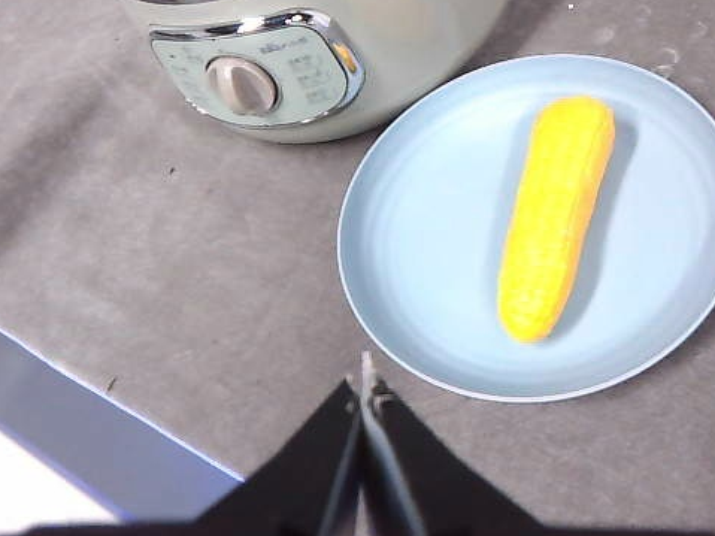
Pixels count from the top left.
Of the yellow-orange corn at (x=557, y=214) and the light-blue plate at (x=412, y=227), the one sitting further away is the light-blue plate.
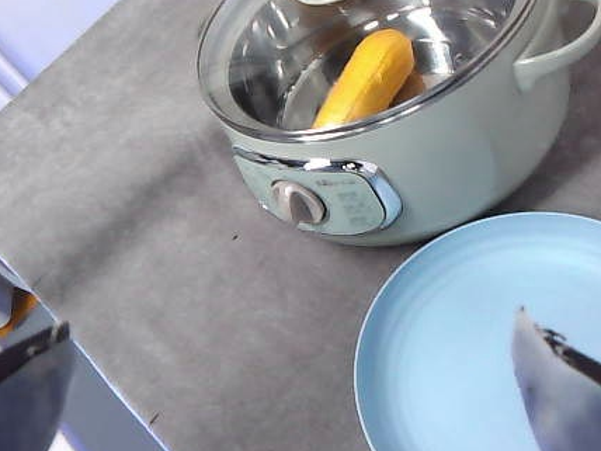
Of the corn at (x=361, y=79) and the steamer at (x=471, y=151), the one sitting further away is the corn.
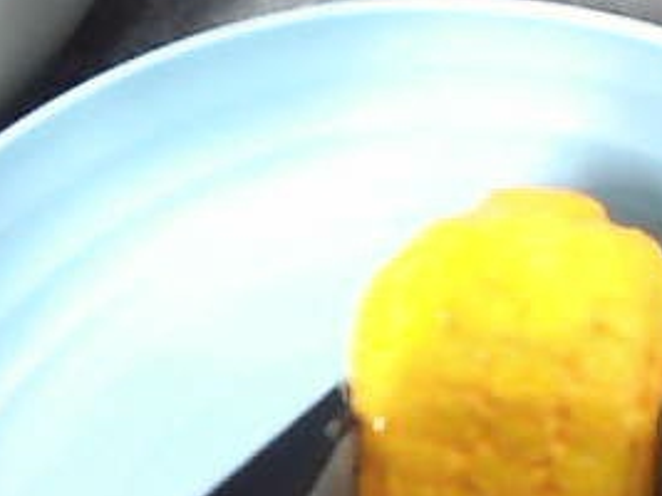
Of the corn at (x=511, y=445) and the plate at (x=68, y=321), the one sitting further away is the plate.
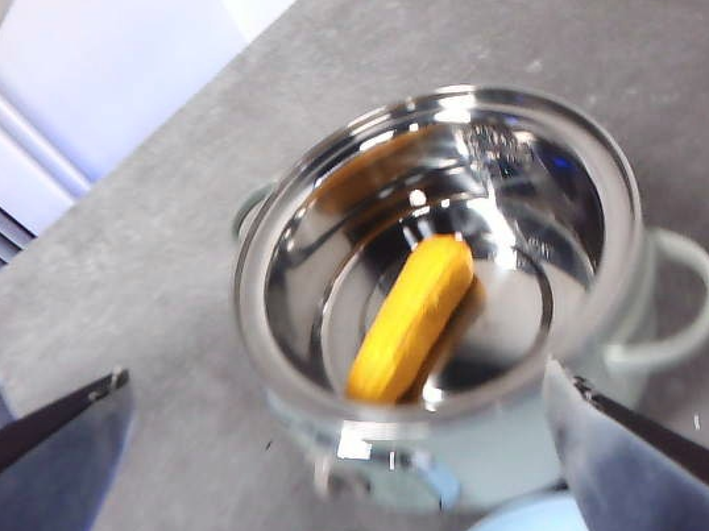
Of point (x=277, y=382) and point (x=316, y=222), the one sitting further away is point (x=316, y=222).
